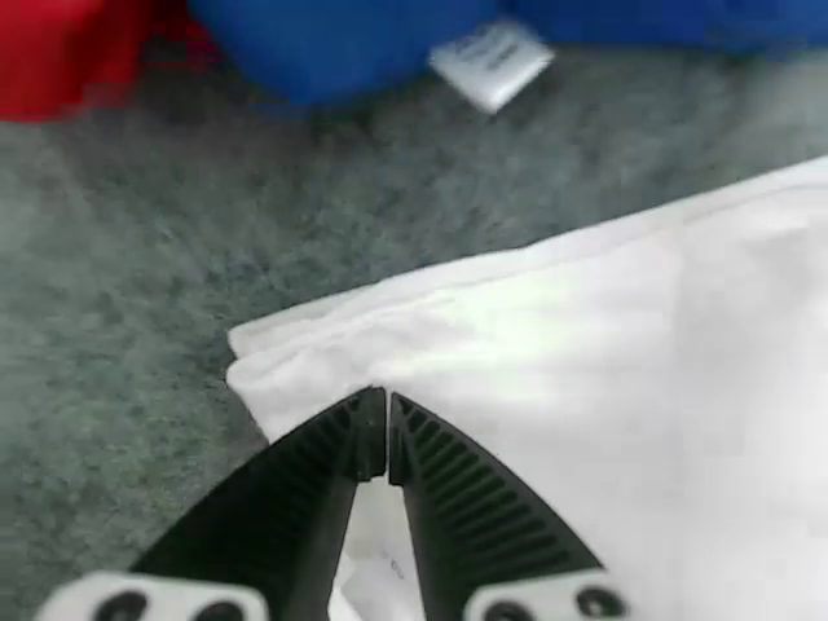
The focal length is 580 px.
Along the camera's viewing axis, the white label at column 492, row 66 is 0.102 m out.
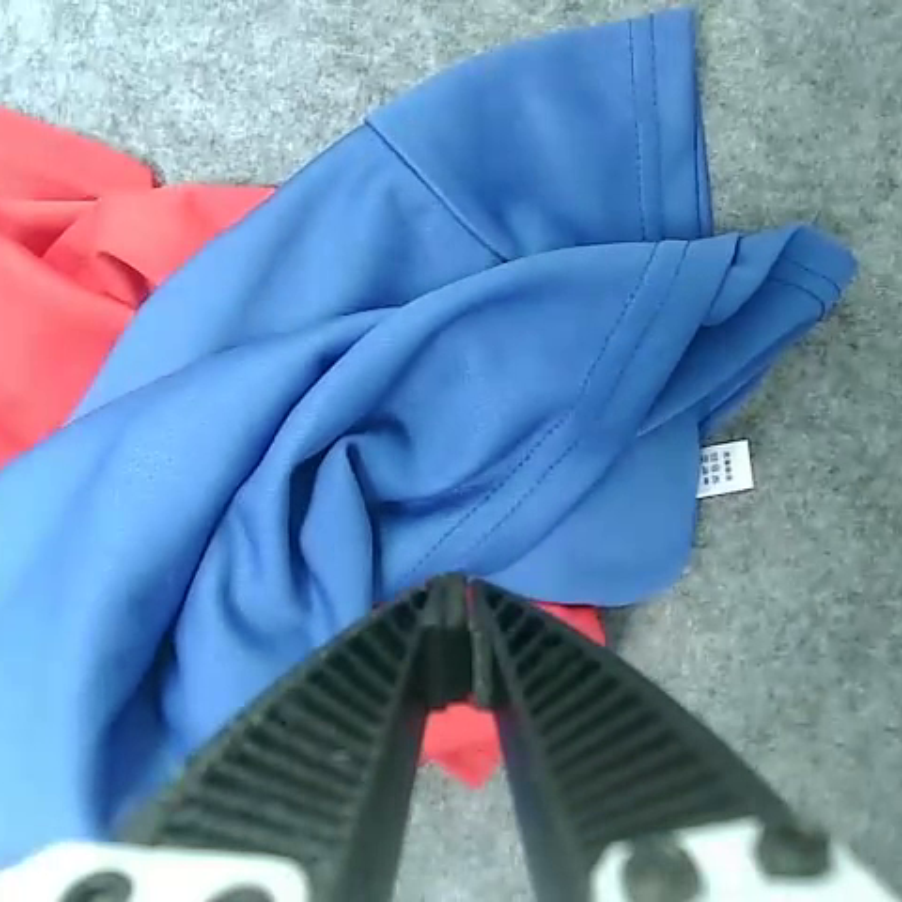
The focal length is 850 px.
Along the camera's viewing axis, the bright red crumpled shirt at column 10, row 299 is 0.222 m out.
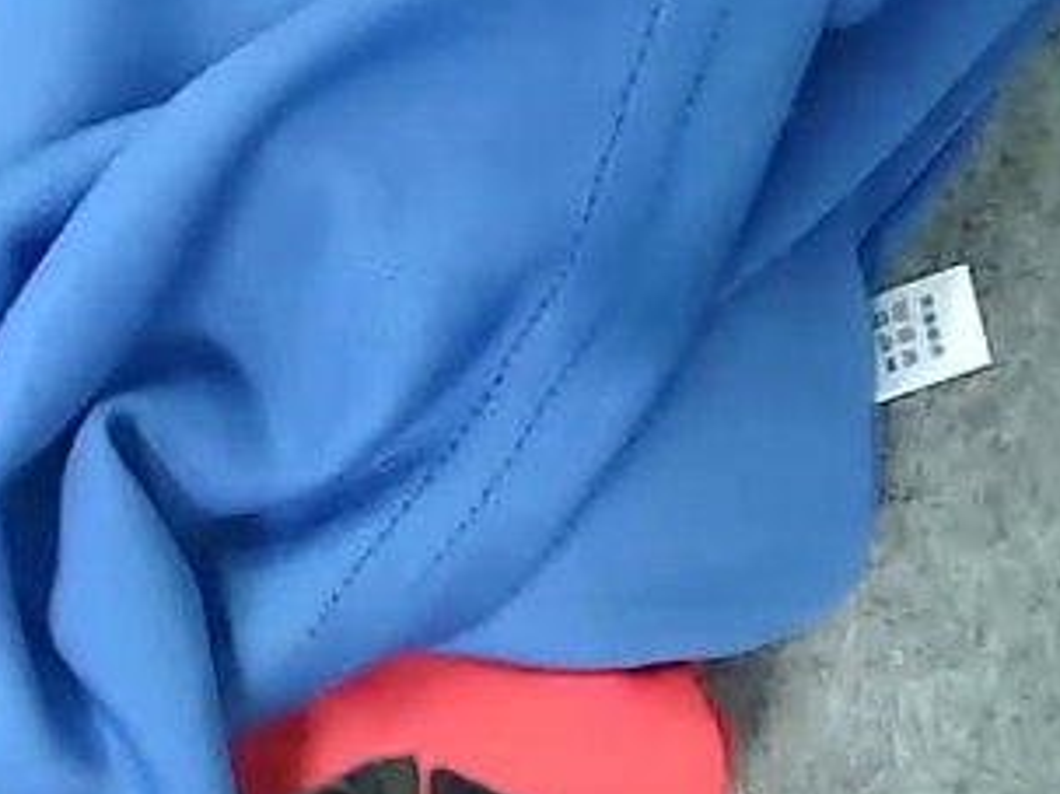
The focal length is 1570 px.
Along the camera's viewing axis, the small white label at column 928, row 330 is 0.205 m out.
